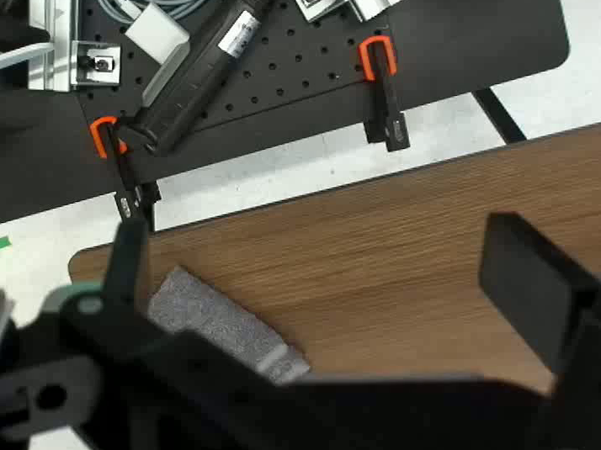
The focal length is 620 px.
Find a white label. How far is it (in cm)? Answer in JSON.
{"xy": [242, 30], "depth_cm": 55.7}
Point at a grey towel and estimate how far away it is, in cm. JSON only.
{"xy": [190, 306], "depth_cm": 62.6}
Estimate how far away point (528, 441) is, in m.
0.073
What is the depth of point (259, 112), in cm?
60.3
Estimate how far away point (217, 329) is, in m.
0.621
